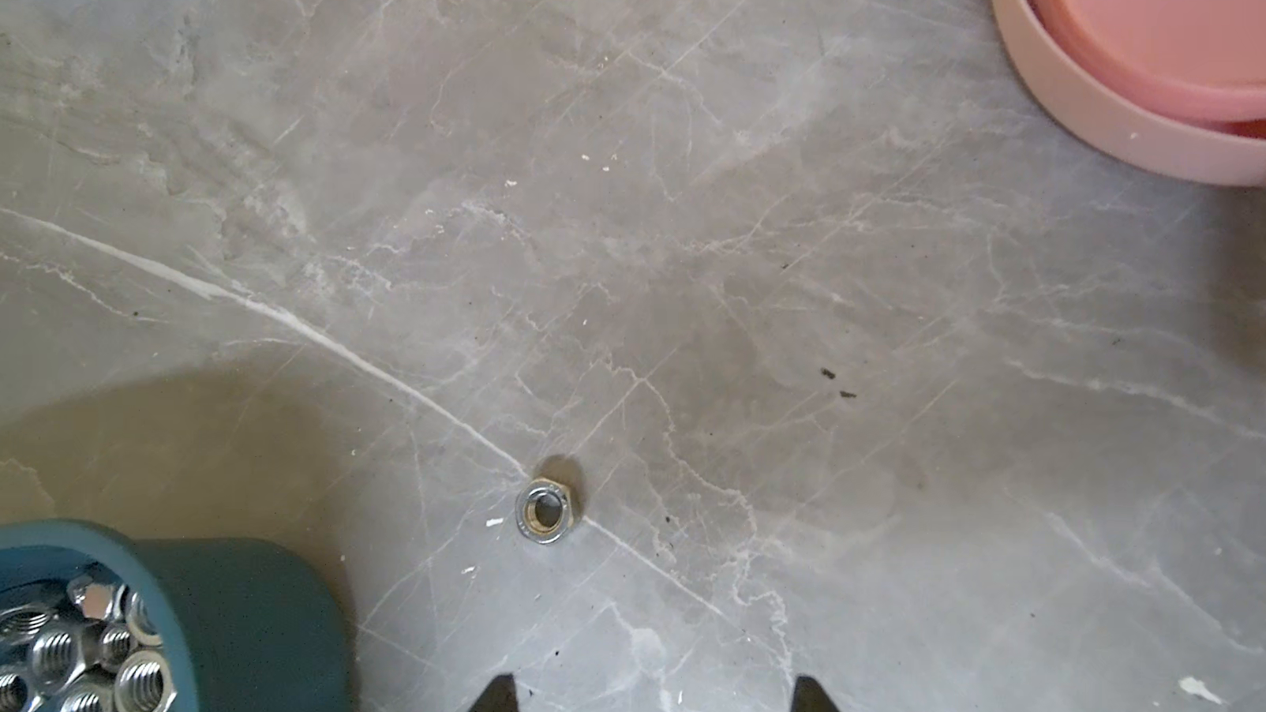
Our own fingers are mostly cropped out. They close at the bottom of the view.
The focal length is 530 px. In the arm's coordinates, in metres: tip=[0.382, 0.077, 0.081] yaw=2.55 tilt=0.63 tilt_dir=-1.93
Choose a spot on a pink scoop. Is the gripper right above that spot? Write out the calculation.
Pink scoop: pixel (1225, 25)
Where the gripper would land: (681, 608)
Offset right in the image: about 0.155 m
Offset up in the image: about 0.157 m
Image right, in the arm's axes = (cos(yaw), sin(yaw)) = (cos(2.55), sin(2.55)) = (-0.830, 0.558)
Image up, in the arm's axes = (-sin(yaw), cos(yaw)) = (-0.558, -0.830)
Move = offset right * image right + offset up * image up = 0.155 * (-0.830, 0.558) + 0.157 * (-0.558, -0.830) = (-0.216, -0.044) m
Goal = tip + move = (0.382, 0.077) + (-0.216, -0.044) = (0.166, 0.033) m
Distance to move = sqrt((-0.216)^2 + (-0.044)^2) = 0.220 m
Lined up (within 0.02 m)? 0.220 >= 0.02, so no
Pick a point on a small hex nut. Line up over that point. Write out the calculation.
Small hex nut: pixel (546, 502)
Where the gripper would land: (681, 608)
Offset right in the image: about -0.045 m
Offset up in the image: about 0.031 m
Image right, in the arm's axes = (cos(yaw), sin(yaw)) = (cos(2.55), sin(2.55)) = (-0.830, 0.558)
Image up, in the arm's axes = (-sin(yaw), cos(yaw)) = (-0.558, -0.830)
Move = offset right * image right + offset up * image up = -0.045 * (-0.830, 0.558) + 0.031 * (-0.558, -0.830) = (0.020, -0.051) m
Goal = tip + move = (0.382, 0.077) + (0.020, -0.051) = (0.402, 0.026) m
Distance to move = sqrt(0.020^2 + (-0.051)^2) = 0.055 m
Lined up before moving (within 0.02 m)? 0.055 >= 0.02, so no
